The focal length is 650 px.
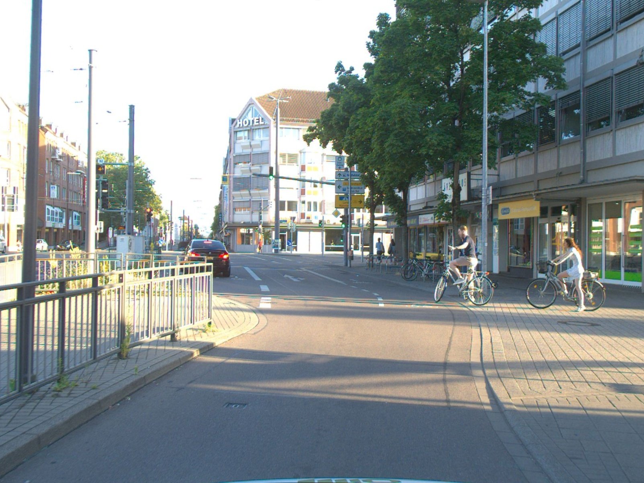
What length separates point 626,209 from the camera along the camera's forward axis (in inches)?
935

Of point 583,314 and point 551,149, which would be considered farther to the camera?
point 551,149

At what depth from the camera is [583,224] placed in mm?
23419

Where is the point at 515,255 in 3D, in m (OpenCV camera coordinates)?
(9.08, 0.63, 30.65)

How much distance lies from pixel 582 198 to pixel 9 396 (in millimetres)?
22057

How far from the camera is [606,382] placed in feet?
23.6

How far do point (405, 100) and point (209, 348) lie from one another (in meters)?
14.1

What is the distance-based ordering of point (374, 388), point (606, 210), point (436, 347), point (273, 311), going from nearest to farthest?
point (374, 388) → point (436, 347) → point (273, 311) → point (606, 210)

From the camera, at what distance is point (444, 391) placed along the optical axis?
22.2 ft

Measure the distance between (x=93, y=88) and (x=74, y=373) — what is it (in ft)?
45.9

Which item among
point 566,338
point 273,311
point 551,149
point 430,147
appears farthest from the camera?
point 551,149

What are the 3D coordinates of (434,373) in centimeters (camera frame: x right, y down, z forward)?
(129, 144, 749)

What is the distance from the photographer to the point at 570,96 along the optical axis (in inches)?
998

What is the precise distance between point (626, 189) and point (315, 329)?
45.2ft

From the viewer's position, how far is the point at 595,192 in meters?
21.7

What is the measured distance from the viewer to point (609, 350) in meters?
9.46

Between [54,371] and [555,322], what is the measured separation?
32.4 ft

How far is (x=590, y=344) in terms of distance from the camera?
991 cm

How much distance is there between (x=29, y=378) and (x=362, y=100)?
24.2 meters

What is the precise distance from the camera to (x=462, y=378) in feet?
24.2

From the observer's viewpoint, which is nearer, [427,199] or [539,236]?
[539,236]

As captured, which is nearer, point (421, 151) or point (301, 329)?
point (301, 329)

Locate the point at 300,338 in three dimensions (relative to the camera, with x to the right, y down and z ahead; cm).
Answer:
(-33, 139, 975)
